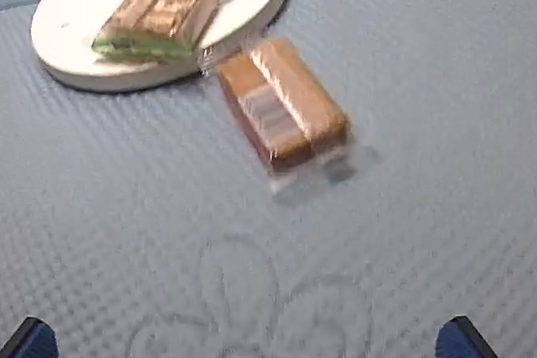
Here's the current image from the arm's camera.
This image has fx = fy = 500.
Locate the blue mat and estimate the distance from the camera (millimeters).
(x=115, y=220), 207 mm
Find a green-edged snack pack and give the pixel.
(x=160, y=17)
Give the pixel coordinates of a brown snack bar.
(x=286, y=106)
